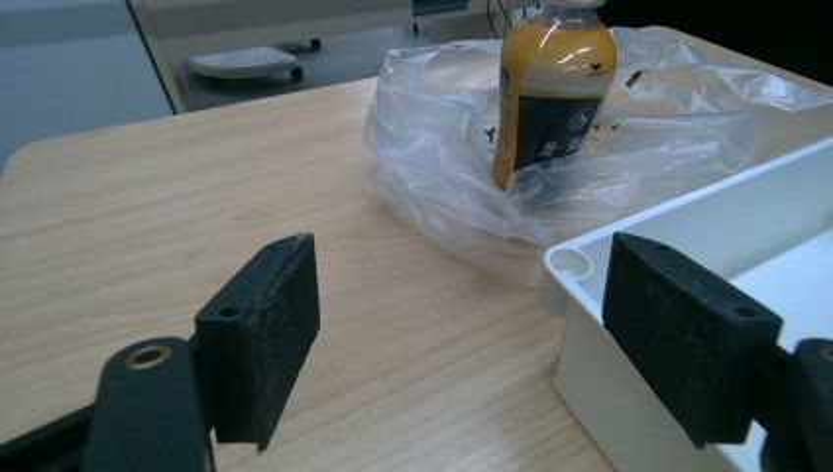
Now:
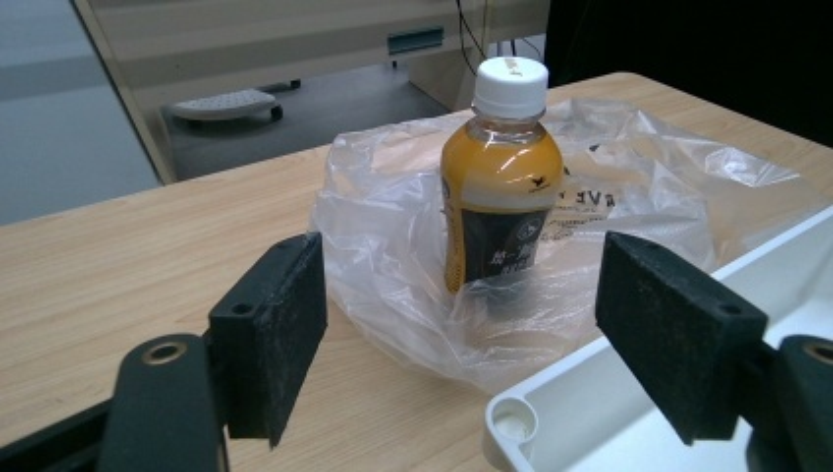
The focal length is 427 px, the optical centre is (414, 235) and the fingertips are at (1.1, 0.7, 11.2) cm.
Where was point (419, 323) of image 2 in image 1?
[480, 190]
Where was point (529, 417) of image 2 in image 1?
[584, 263]
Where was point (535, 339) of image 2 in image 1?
[587, 205]
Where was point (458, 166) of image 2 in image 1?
[521, 52]
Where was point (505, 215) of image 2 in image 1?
[563, 99]
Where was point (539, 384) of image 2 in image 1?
[591, 240]
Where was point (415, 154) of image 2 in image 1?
[459, 78]
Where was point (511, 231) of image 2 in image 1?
[564, 120]
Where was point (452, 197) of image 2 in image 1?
[511, 85]
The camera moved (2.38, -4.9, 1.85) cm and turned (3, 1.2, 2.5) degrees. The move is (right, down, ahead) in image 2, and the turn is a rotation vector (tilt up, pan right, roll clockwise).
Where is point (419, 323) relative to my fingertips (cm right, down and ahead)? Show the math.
Same point in image 1: (480, 190)
Lens distortion: small
Corrected for the turn = (480, 190) rotated by (-3, -1.2, -2.5) degrees = (469, 210)
Parallax in y = 210 - 323 = -113 px
Pixels from centre = 210 - 235 = -25 px
Depth = (focal length * move down - pixels from centre * move ahead) / parallax = (427 * (-4.9) - (-25) * 1.85) / (-113) = (-2092.3 - (-46.25)) / (-113) = -2046.05 / (-113) = 18.1 cm
Right of the camera = (x - centre x) * depth / focal length = (419 - 414) * 18.1 / 427 = 0.2 cm
Down from the camera = (y - centre y) * depth / focal length = (323 - 235) * 18.1 / 427 = 3.7 cm
From the fingertips = (right, down, depth) - fingertips = (0.2, 3.7, 18.1) - (1.1, 0.7, 11.2) = (-0.9, 3.0, 6.9) cm
Between the fingers? no
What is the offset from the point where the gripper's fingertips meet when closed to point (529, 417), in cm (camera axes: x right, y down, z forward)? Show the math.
Same point in image 1: (584, 263)
Lens distortion: small
Corrected for the turn = (584, 263) rotated by (-3, -1.2, -2.5) degrees = (576, 278)
Parallax in y = 278 - 417 = -139 px
Pixels from centre = 278 - 235 = 43 px
Depth = (focal length * move down - pixels from centre * move ahead) / parallax = (427 * (-4.9) - 43 * 1.85) / (-139) = (-2092.3 - 79.55) / (-139) = -2171.85 / (-139) = 15.6 cm
Right of the camera = (x - centre x) * depth / focal length = (529 - 414) * 15.6 / 427 = 4.2 cm
Down from the camera = (y - centre y) * depth / focal length = (417 - 235) * 15.6 / 427 = 6.6 cm
From the fingertips = (right, down, depth) - fingertips = (4.2, 6.6, 15.6) - (1.1, 0.7, 11.2) = (3.1, 5.9, 4.4) cm
Between the fingers? no
